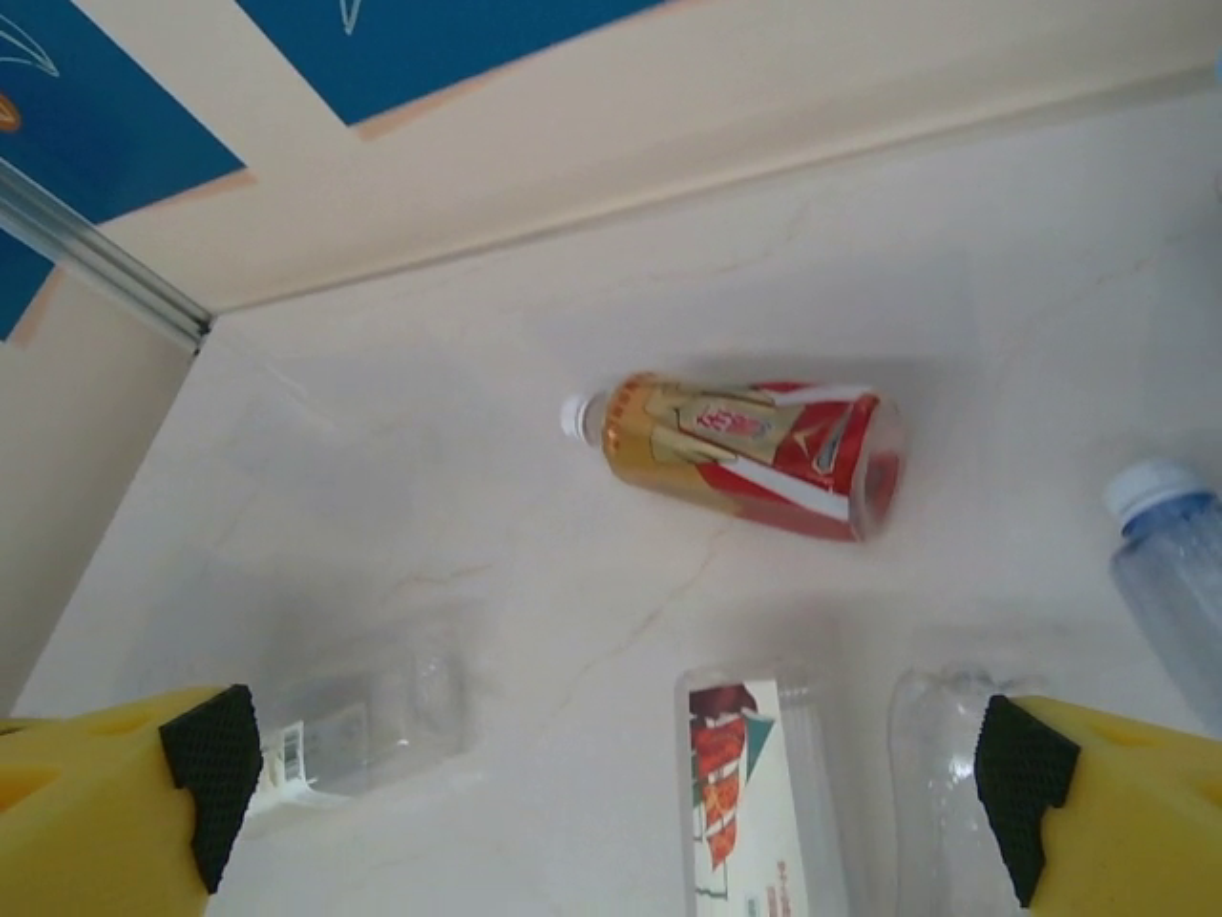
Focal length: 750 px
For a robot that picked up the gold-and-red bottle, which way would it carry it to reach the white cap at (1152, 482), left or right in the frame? right
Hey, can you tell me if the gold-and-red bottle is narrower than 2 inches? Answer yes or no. no
